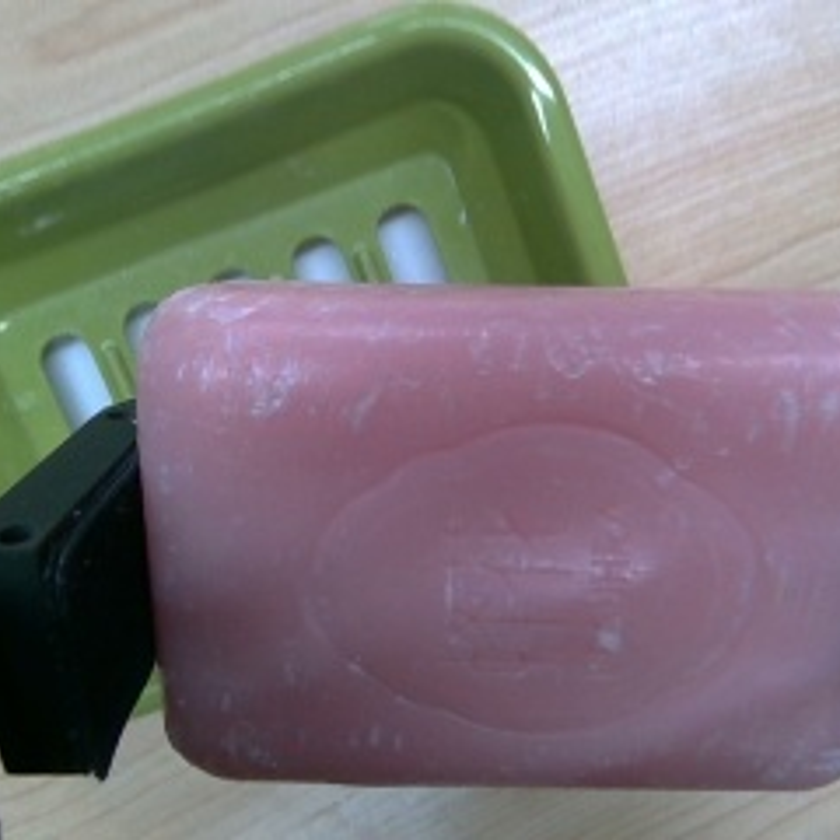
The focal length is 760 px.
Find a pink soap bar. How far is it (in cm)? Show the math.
Pixel: (537, 509)
Edges: (534, 781), (542, 291)
Size in pixels = sqrt((542 - 534)^2 + (781 - 291)^2) = 490 px
Physical size ≈ 5.0 cm
Distance from the camera = focal length * physical size / size in pixels = 760 * 5.0 / 490 = 7.8 cm
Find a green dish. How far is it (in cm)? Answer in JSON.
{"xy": [407, 113], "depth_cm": 13.7}
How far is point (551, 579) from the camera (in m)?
0.07
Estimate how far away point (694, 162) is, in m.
0.16
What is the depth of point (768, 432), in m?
0.07
